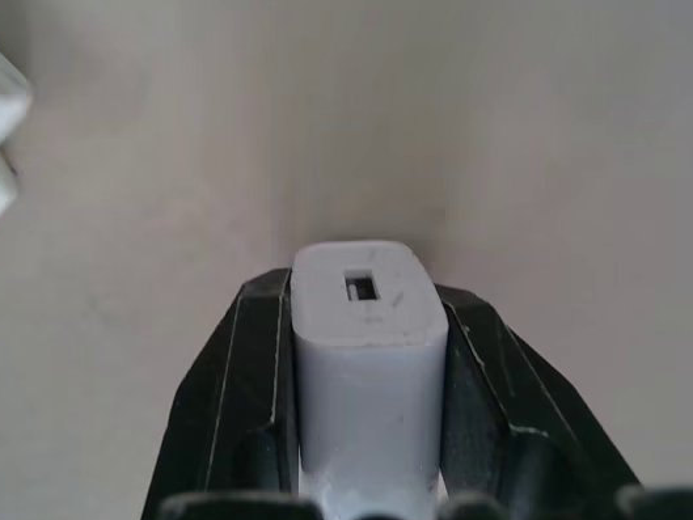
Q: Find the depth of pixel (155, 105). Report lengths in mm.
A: 92 millimetres
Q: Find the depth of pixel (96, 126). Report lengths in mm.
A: 92 millimetres
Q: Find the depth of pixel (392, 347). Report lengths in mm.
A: 73 millimetres
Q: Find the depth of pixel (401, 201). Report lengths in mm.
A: 104 millimetres
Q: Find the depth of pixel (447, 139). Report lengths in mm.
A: 99 millimetres
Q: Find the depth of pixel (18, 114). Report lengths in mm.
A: 84 millimetres
